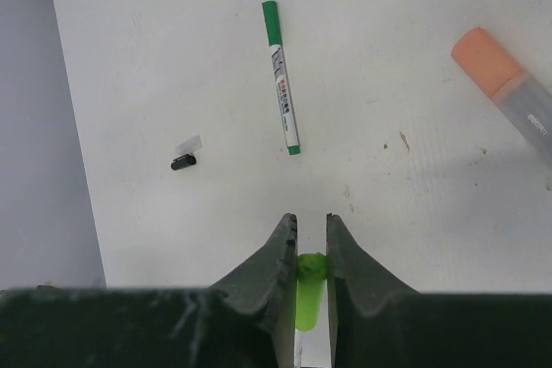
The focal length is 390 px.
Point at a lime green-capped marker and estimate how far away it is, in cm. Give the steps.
Pixel: (271, 13)
Edges: (268, 1), (294, 154)
Size in pixels = √((294 - 268)² + (154 - 1)²) = 155 px
True size ≈ 13.8 cm
Depth = focal length × true size / size in pixels = 390 × 13.8 / 155 = 34.7 cm
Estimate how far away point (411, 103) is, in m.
0.28
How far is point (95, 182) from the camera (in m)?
0.65
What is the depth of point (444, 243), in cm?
27.1
